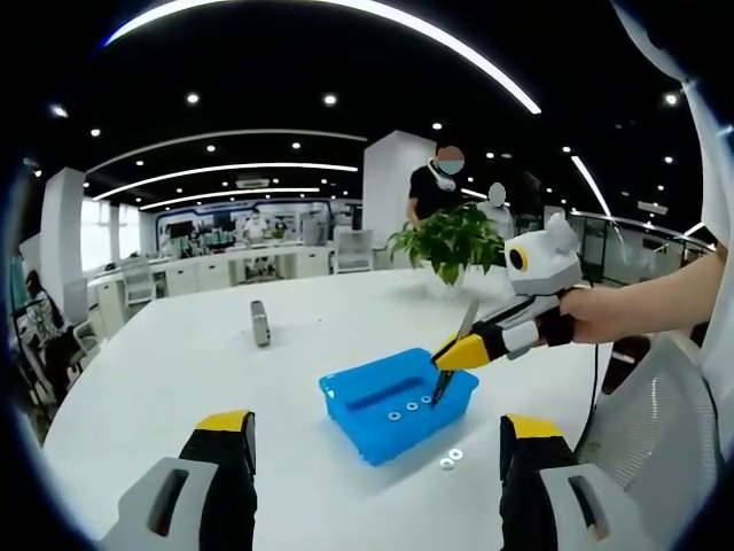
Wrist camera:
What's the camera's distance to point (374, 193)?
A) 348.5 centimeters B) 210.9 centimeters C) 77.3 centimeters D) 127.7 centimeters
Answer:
A
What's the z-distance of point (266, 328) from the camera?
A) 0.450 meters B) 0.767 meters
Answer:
A
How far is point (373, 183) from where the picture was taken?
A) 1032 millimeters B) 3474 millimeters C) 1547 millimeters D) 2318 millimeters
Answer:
B
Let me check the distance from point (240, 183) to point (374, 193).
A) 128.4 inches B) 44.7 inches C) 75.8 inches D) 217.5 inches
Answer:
A
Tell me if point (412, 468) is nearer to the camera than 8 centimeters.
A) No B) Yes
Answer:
A
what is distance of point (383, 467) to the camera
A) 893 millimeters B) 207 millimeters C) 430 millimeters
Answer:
B
